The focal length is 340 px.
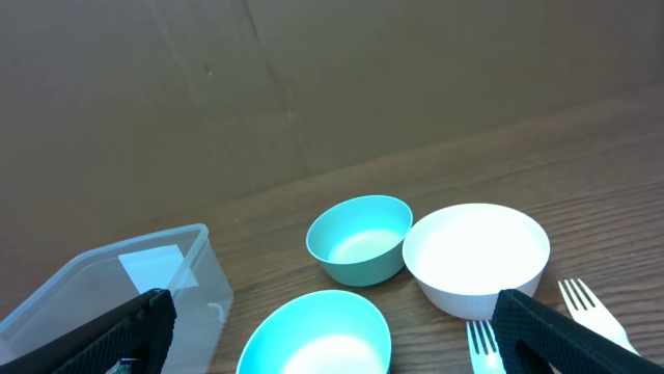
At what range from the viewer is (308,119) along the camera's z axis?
0.591 m

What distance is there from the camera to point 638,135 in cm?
43.7

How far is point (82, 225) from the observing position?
2.303 feet

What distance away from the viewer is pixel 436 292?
27.3cm

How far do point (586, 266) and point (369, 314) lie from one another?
0.198 metres

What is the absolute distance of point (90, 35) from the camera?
1.750ft

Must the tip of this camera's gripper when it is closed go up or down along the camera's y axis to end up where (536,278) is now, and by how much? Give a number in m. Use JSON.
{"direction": "down", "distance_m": 0.035}

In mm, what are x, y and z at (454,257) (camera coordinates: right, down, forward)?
(125, 71, 333)

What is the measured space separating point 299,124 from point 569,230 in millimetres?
421

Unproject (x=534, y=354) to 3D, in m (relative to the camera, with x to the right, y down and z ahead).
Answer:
(0.049, 0.040, 0.080)

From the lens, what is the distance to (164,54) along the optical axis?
0.545 metres

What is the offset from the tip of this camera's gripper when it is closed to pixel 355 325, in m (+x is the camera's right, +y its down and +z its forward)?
(0.023, 0.088, 0.200)

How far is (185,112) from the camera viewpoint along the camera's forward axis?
58.9 centimetres

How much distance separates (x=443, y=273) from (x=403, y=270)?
4.6cm

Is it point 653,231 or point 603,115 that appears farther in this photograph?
point 603,115

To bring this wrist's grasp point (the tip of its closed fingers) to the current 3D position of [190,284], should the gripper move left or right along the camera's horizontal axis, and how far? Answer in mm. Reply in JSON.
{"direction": "left", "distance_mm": 129}

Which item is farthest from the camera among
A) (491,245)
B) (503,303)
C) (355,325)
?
(491,245)

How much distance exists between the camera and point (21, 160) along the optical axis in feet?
2.084

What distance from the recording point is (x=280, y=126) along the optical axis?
1.958 ft

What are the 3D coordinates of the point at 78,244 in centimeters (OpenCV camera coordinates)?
(-53.2, 12.5, 70.8)

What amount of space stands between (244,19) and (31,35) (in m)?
0.345

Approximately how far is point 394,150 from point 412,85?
4.58 inches

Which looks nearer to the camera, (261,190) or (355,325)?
(355,325)

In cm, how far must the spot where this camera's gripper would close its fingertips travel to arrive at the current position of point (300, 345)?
23.5

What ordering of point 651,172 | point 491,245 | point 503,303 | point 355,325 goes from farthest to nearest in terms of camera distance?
point 651,172 → point 491,245 → point 355,325 → point 503,303

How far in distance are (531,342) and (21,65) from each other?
0.772m
